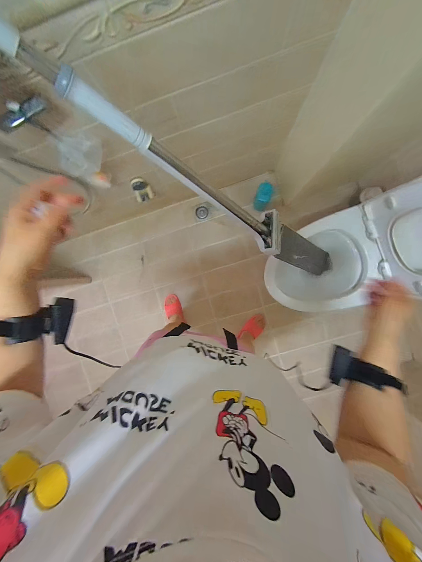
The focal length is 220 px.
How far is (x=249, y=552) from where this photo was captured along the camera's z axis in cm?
14.3

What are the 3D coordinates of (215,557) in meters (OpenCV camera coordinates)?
(0.003, 0.177, 0.138)

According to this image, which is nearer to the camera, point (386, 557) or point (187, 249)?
point (386, 557)

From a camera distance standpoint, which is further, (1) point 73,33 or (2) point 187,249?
(2) point 187,249

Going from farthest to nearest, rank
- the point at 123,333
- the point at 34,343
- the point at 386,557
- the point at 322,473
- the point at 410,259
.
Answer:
the point at 123,333 → the point at 410,259 → the point at 34,343 → the point at 322,473 → the point at 386,557

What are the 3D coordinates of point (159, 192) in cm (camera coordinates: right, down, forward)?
(-28.7, -49.3, 120.3)

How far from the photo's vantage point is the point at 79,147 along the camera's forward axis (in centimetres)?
58.7

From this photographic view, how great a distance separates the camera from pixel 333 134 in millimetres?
1041

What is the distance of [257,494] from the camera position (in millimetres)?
176

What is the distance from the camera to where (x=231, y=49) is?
63.4cm

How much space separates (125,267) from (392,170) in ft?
4.731

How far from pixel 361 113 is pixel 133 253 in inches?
51.31

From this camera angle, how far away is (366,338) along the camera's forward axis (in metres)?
0.421

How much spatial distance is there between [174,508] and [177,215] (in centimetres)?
127.2

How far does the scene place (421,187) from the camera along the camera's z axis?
2.042 feet

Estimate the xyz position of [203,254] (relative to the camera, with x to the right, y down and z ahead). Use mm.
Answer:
(-45, -163, 1314)

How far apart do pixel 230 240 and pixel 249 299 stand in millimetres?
363

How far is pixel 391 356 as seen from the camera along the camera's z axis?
15.00 inches

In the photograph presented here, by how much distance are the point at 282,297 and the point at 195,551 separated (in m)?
0.859

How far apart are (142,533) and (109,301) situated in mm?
1342

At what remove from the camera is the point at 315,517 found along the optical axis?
17.4 cm

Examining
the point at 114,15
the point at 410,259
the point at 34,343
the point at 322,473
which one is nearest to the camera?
the point at 322,473

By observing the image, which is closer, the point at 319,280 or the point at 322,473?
the point at 322,473
